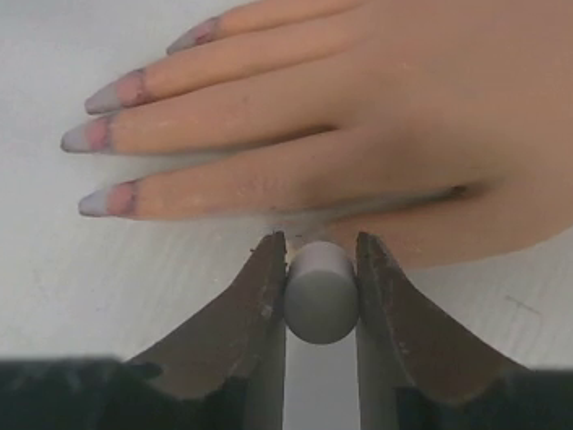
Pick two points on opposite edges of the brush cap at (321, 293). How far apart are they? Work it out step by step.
Actual size ≈ 2.1 cm
Endpoints: (321, 242), (321, 344)
Size in the image = 344 - 242 = 102 px
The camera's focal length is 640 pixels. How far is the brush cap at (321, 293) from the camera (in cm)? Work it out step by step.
Distance = focal length × actual size / size in the image = 640 × 2.1 / 102 = 13.2 cm
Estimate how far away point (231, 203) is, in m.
0.169
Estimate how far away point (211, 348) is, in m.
0.083
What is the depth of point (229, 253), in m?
0.185
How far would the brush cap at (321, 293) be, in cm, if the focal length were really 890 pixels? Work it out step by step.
Distance = focal length × actual size / size in the image = 890 × 2.1 / 102 = 18.3 cm
